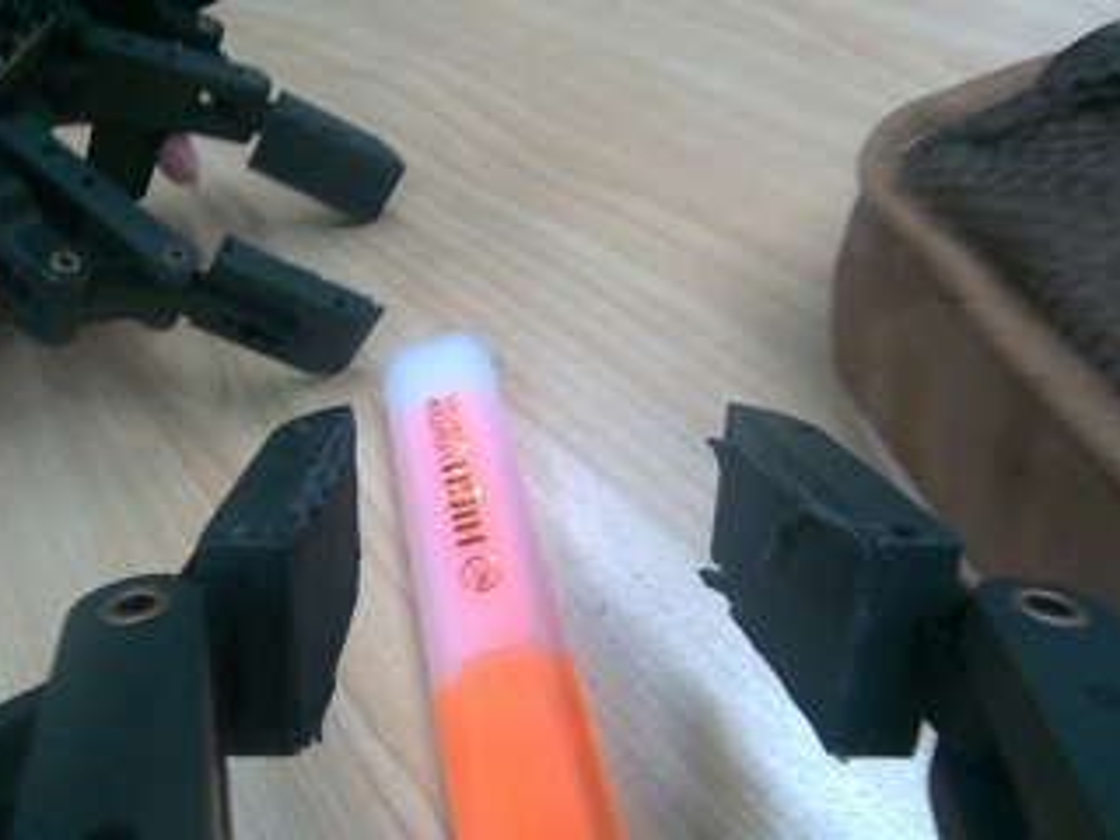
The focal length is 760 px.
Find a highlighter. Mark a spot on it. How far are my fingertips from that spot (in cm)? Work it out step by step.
Where the fingertips would meet: pixel (534, 463), depth ~ 11.2 cm
Highlighter: pixel (523, 778), depth ~ 11.3 cm
Ahead = object depth - fingertip depth = 11.3 - 11.2 = 0.1 cm
Right of the fingertips ~ -0.2 cm
Down from the fingertips ~ 4.7 cm
Distance = sqrt(ahead**2 + right**2 + down**2) = sqrt(0.1**2 + (-0.2)**2 + 4.7**2) = 4.7 cm
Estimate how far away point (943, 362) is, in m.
0.128
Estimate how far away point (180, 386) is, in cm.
20.4
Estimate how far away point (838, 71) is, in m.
0.238
